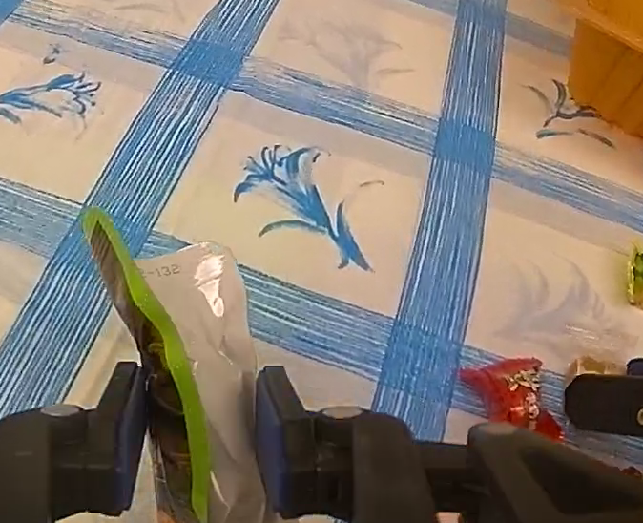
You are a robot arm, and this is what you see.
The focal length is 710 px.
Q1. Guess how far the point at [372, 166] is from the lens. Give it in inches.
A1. Close to 11.7 in.

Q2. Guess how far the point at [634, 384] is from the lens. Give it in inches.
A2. Close to 8.2 in.

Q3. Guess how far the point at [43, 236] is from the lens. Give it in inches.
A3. Close to 9.6 in.

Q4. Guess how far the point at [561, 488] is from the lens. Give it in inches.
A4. Close to 3.4 in.

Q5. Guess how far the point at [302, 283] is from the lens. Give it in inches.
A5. Close to 10.1 in.

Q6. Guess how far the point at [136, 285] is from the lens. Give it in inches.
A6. Close to 5.5 in.

